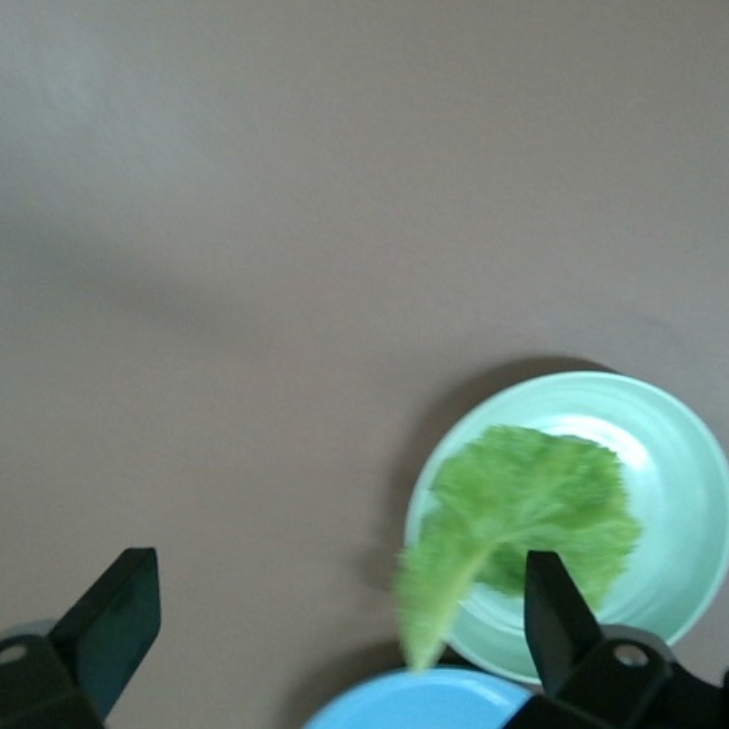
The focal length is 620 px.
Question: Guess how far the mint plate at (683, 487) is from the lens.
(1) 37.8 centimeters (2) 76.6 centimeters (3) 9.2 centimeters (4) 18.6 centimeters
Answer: 1

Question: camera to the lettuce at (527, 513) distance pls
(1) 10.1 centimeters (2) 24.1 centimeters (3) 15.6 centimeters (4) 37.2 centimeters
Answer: 4

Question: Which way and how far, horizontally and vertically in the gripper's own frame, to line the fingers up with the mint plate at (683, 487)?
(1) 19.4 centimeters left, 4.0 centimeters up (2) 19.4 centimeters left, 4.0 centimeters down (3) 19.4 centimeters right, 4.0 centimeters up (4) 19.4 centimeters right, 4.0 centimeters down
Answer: 4

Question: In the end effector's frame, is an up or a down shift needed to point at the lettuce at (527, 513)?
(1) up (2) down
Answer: 2

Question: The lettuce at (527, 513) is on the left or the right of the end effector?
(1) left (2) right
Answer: 2

